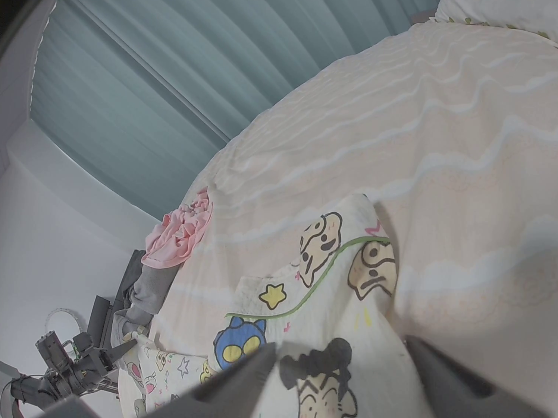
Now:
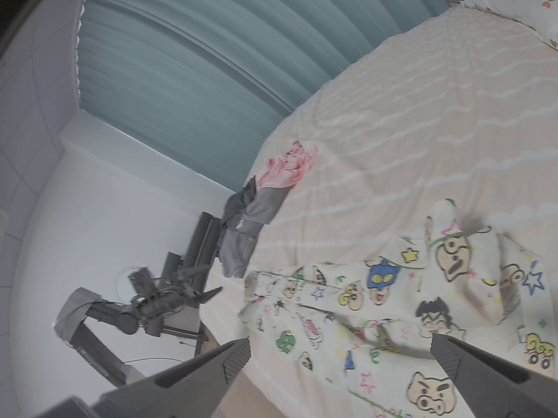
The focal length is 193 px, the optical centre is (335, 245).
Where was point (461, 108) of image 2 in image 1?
[466, 161]
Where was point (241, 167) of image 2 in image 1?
[173, 198]
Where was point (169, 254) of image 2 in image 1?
[97, 299]
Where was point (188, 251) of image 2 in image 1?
[117, 294]
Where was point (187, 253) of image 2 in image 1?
[116, 297]
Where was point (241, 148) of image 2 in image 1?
[175, 181]
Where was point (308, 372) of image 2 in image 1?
out of view
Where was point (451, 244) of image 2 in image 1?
moved
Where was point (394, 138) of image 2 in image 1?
[301, 222]
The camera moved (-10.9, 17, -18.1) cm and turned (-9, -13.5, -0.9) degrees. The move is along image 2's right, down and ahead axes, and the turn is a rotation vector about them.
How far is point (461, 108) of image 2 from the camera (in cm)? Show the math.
Same point in image 1: (466, 161)
Lens distortion: too large to triangulate
Depth ≈ 25.6 cm
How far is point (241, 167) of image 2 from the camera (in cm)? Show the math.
Same point in image 1: (173, 198)
Lens distortion: too large to triangulate
Depth ≈ 203.0 cm
